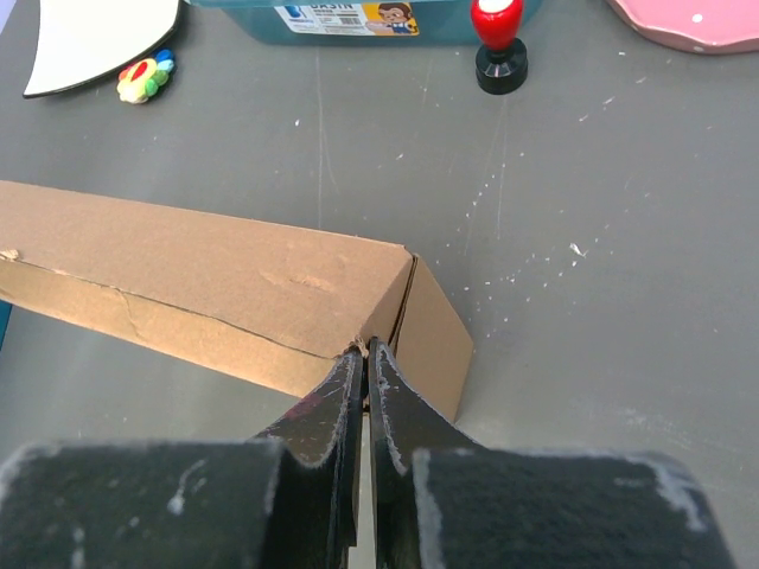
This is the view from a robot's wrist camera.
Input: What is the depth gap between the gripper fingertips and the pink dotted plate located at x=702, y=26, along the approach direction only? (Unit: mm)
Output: 276 mm more.
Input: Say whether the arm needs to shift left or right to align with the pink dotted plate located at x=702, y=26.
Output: Right, no doubt.
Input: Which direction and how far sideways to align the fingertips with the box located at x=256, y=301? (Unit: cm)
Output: Just about 3.8 cm left.
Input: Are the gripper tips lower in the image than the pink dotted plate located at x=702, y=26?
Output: Yes.
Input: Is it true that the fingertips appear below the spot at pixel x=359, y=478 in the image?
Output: No.
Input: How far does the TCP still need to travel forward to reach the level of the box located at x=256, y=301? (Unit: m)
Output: 0.018 m in the pointing direction.
